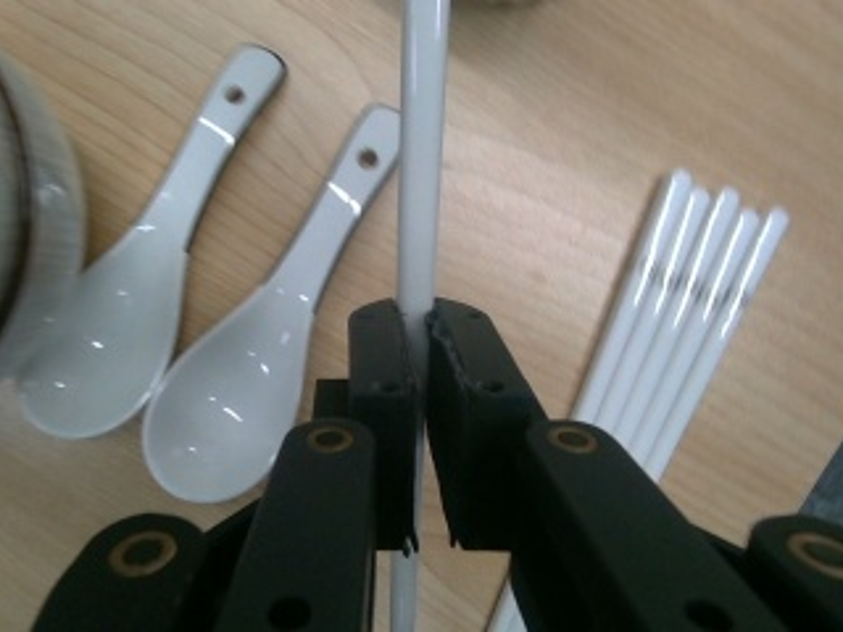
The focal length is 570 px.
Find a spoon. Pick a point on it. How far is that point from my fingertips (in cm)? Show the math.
Where the fingertips would meet: pixel (407, 347), depth ≈ 11.2 cm
Spoon: pixel (225, 401), depth ≈ 17.8 cm
Ahead = object depth - fingertip depth = 17.8 - 11.2 = 6.6 cm
Right of the fingertips ≈ -5.1 cm
Down from the fingertips ≈ 2.1 cm
Distance = √(ahead² + right² + down²) = √(6.6² + (-5.1)² + 2.1²) = 8.6 cm
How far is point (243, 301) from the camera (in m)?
0.190
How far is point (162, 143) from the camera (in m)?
0.188
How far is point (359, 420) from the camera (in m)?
0.074
